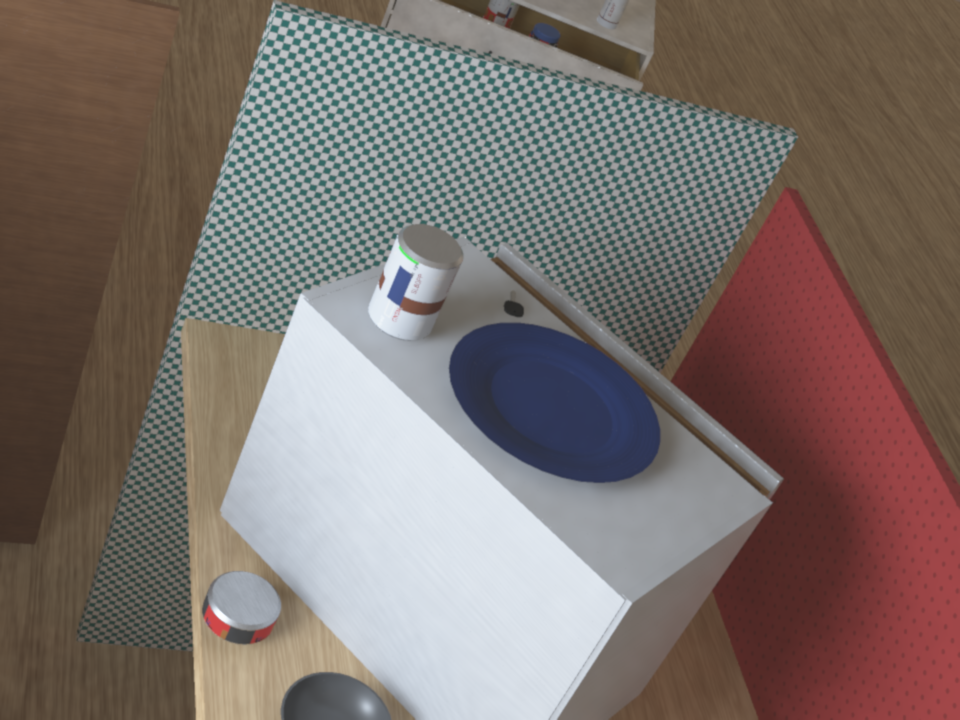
### distance camera the plate seen at x=554, y=402
Measure in feet.
5.4 ft

### Between the key seen at x=513, y=306 and point x=72, y=379, what's closest to the camera?
The key seen at x=513, y=306

### Check whether point x=367, y=546 lies at a greater depth than point x=217, y=332. (yes/no)
No

### Along the viewing direction, how far away is the can seen at x=415, y=282, in feet?
5.2 ft

### Distance of point x=174, y=428 from the lens, in feet?
7.3 ft

